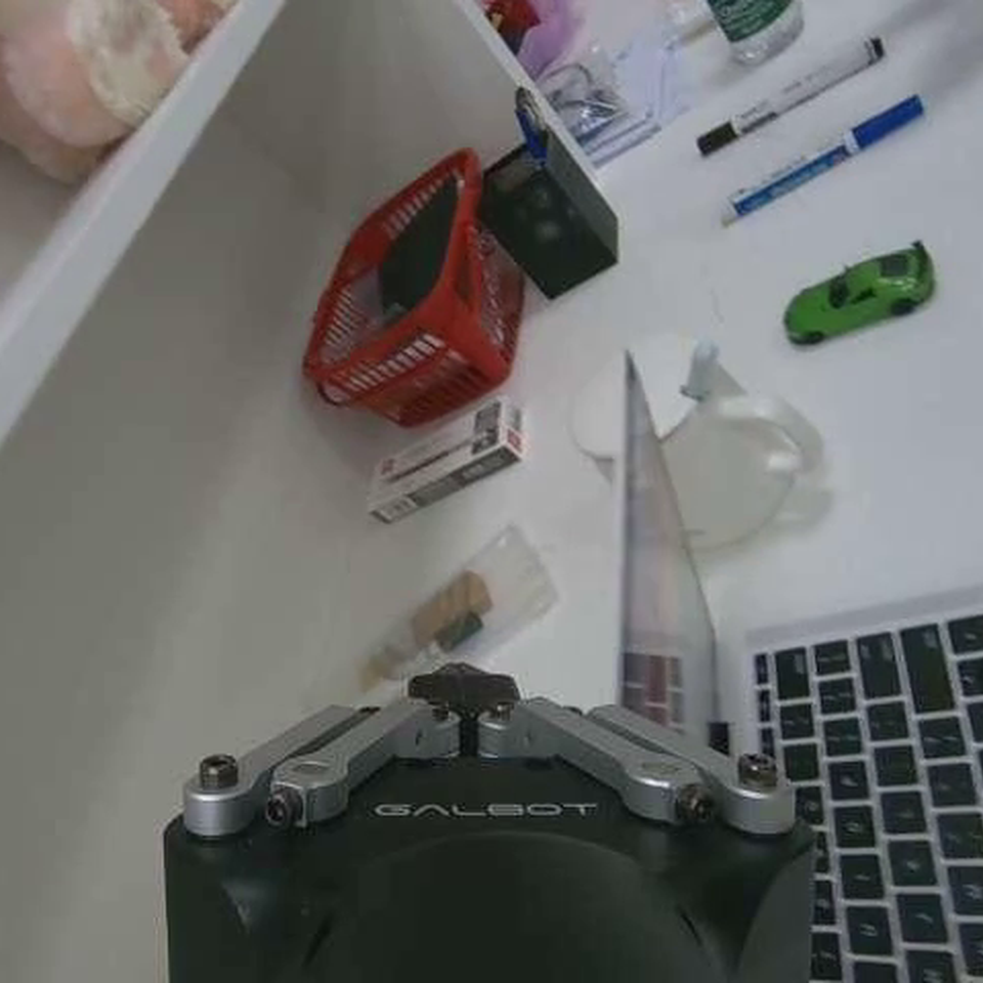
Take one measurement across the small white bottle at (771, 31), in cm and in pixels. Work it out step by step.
Real size: about 6.4 cm
Edges: (723, 31), (799, 31)
Apparent size = 799 - 723 = 76 px
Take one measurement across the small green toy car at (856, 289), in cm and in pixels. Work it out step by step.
Real size: about 3.5 cm
Edges: (849, 269), (869, 324)
Apparent size = sqrt((869 - 849)^2 + (324 - 269)^2) = 59 px
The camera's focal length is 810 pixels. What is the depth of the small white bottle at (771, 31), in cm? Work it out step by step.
Distance = focal length * real size / apparent size = 810 * 6.4 / 76 = 68.2 cm
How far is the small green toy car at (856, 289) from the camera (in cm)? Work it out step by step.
Distance = focal length * real size / apparent size = 810 * 3.5 / 59 = 48.1 cm
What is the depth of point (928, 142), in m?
0.52
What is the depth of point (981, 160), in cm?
47.8
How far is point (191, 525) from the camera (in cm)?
60.3
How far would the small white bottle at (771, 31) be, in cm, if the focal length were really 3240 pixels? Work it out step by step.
Distance = focal length * real size / apparent size = 3240 * 6.4 / 76 = 272.8 cm
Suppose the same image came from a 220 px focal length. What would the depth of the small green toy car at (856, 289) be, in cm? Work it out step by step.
Distance = focal length * real size / apparent size = 220 * 3.5 / 59 = 13.1 cm
